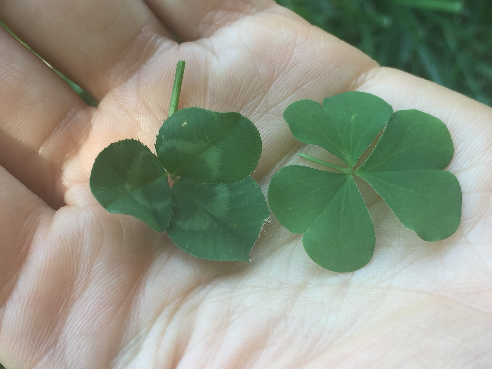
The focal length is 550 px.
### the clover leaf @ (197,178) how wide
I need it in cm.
I'd put it at 3.1 cm.

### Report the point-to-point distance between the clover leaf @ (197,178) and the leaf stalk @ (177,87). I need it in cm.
~2.0 cm

